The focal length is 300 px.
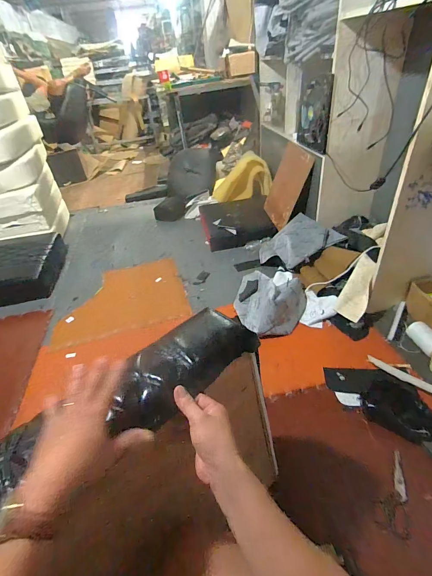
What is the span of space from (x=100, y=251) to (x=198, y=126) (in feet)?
4.116

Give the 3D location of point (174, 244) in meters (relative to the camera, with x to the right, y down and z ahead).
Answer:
(-0.265, -0.276, 1.878)

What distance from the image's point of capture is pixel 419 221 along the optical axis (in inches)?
40.41

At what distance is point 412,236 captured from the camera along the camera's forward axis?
3.562 ft

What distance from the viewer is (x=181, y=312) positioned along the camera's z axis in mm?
1331

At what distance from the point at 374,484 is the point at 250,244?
1.221 m

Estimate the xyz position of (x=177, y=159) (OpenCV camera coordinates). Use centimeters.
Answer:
(-29.5, -98.5, 225.8)

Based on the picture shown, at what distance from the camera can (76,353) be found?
4.009ft

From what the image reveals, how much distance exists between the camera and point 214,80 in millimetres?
2167

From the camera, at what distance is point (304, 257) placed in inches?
56.45

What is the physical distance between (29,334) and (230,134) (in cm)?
212.8

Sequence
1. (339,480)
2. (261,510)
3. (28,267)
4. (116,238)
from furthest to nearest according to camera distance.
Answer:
(116,238)
(28,267)
(339,480)
(261,510)

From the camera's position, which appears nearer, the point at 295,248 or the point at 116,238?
the point at 295,248

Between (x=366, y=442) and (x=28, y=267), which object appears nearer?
(x=366, y=442)

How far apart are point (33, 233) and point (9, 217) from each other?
0.160 metres

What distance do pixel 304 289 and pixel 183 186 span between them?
4.392 feet

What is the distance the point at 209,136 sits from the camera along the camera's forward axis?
2.340m

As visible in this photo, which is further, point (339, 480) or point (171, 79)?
point (171, 79)

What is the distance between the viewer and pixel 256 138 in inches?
87.51

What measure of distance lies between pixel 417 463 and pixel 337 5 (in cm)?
151.0

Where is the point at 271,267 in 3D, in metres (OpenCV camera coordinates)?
(0.290, -0.105, 1.543)

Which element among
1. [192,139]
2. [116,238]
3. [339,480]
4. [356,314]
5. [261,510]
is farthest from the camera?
[192,139]

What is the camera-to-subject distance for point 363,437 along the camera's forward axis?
0.894 metres
